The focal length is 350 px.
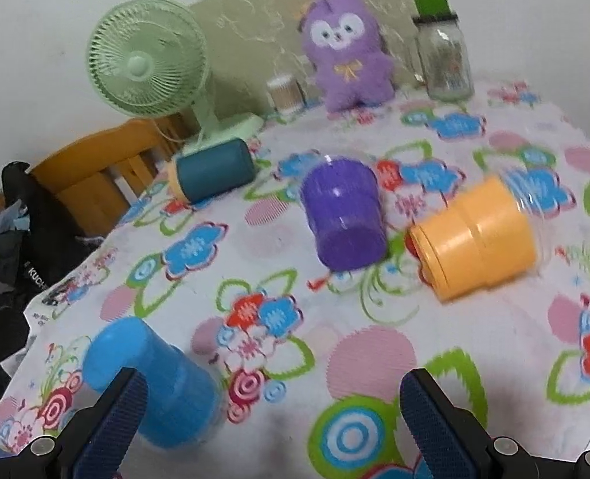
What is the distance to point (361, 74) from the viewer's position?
530mm

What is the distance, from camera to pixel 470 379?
0.587 ft

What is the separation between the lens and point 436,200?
31.5 cm

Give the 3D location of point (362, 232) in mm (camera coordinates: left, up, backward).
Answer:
(-48, 6, -252)

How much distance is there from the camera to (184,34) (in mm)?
457

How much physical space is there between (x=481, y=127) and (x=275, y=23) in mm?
432

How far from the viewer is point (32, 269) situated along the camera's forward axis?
32.19 inches

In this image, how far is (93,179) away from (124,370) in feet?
3.157

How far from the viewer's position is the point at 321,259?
272 mm

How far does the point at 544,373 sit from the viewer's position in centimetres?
16.0

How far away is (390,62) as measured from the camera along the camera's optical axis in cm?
53.6

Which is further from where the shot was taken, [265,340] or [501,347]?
[265,340]

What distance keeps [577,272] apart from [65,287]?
0.810 meters

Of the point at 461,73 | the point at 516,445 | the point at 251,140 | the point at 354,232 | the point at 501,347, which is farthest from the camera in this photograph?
the point at 251,140

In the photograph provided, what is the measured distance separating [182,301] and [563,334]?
1.054 feet

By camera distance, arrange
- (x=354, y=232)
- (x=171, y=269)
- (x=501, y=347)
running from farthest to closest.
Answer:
(x=171, y=269) → (x=354, y=232) → (x=501, y=347)

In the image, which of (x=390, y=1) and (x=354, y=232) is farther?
(x=390, y=1)

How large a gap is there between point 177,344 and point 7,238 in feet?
3.103

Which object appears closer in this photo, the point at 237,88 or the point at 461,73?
the point at 461,73

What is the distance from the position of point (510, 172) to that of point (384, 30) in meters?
0.407

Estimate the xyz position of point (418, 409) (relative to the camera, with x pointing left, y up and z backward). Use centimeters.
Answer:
(-3.9, -5.1, -9.5)

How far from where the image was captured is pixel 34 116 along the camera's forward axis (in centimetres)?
78.8

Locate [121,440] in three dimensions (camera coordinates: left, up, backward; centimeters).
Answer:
(5.0, -5.8, -8.1)
